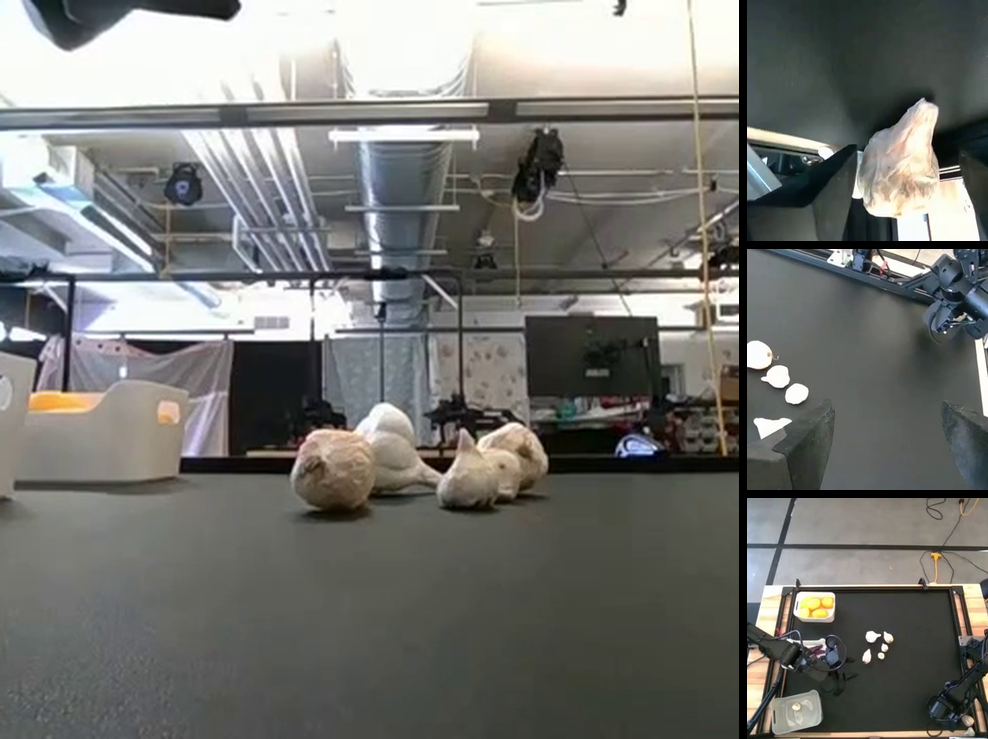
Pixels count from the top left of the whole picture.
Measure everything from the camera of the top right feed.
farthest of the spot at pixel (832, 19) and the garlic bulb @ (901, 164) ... garlic bulb @ (901, 164)
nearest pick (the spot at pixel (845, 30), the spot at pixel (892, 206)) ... spot at pixel (845, 30)
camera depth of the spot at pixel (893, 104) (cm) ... 11.3
